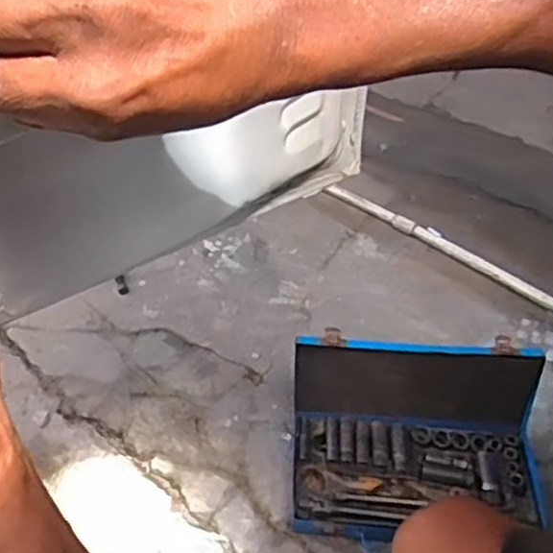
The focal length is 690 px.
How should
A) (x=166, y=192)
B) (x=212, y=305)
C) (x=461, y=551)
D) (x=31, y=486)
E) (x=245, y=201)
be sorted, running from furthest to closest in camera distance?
(x=212, y=305) > (x=461, y=551) > (x=245, y=201) > (x=166, y=192) > (x=31, y=486)

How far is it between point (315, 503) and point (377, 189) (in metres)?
0.637

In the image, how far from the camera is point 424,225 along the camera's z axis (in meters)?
1.248

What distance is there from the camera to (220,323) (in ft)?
3.733

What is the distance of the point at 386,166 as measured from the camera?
1338 mm

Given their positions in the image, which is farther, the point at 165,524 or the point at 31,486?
the point at 165,524

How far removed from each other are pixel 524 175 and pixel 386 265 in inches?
12.88

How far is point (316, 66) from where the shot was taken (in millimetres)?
267

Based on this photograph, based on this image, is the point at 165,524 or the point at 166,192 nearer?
the point at 166,192

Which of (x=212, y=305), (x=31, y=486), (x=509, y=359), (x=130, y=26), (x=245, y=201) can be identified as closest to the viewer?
(x=130, y=26)

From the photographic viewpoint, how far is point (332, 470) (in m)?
0.917

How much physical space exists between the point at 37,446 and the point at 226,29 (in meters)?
0.878

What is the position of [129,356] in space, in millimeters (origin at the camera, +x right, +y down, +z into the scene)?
(-243, 129, 1120)

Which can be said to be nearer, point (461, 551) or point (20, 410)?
point (461, 551)

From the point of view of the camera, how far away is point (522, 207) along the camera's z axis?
126.5cm

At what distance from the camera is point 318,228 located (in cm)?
127.0

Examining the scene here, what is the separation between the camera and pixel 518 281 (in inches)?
44.38

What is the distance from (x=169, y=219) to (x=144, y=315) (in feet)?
2.361

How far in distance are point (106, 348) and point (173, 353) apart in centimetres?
12.3

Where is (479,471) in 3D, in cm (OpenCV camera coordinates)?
(25.0, 24.0, 91.8)

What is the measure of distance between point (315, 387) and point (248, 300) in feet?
0.928

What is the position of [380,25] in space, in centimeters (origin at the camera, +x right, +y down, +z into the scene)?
(4.0, -9.7, 26.3)

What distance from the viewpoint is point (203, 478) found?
37.13 inches
